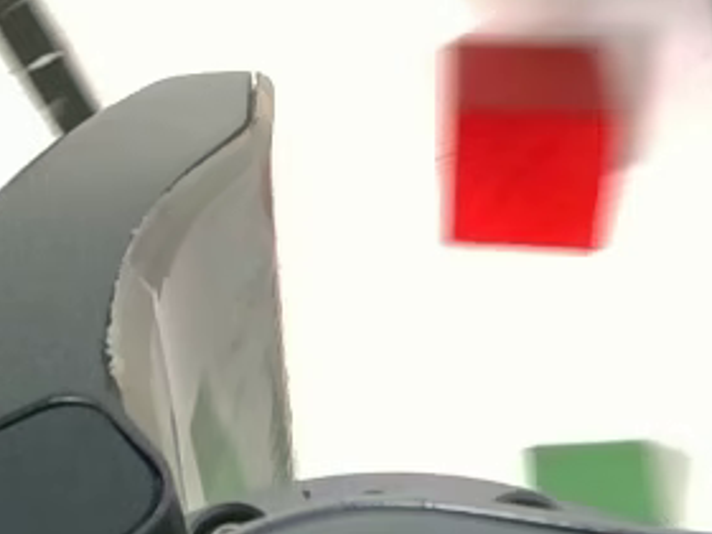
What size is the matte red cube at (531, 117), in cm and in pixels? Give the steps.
Physical size ≈ 5.2 cm
Edge pixels: (531, 44), (531, 245)
Size in the image = 245 − 44 = 201 px
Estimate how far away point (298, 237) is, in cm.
31.0
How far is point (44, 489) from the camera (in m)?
0.07
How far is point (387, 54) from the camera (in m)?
0.27
